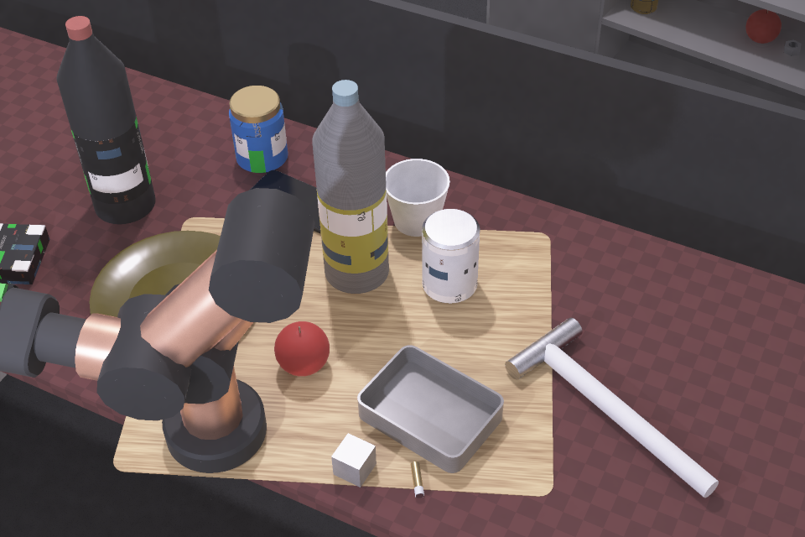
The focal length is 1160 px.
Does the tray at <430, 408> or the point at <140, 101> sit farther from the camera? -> point at <140, 101>
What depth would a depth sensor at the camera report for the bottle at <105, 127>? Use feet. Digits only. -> 5.0
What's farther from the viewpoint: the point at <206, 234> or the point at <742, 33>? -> point at <742, 33>
